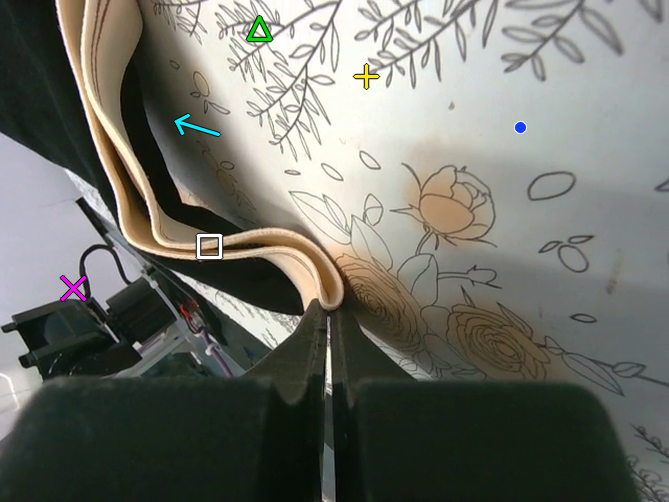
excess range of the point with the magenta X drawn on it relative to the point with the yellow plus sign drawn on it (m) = 0.598
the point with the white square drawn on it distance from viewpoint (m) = 0.135
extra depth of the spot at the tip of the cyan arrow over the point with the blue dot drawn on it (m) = 0.100
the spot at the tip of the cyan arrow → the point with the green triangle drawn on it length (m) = 0.084
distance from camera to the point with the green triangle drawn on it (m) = 0.092
